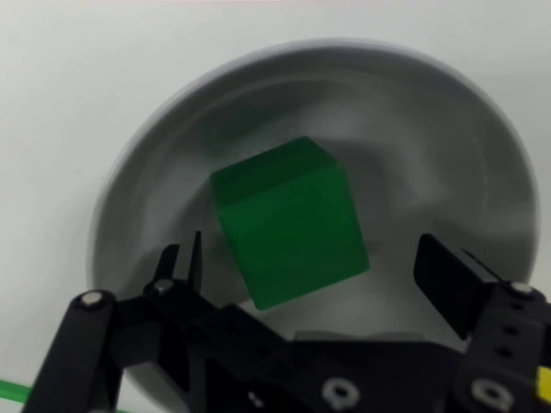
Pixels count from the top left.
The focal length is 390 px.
**Camera-to-green block range?
[a] 0.32 m
[b] 0.08 m
[c] 0.04 m
[d] 0.16 m**
d

**Would you say the green block is wider than 0.066 m?
[a] No
[b] Yes**
a

**I'd like the distance from the camera to the white bowl.
[a] 0.07 m
[b] 0.14 m**
b

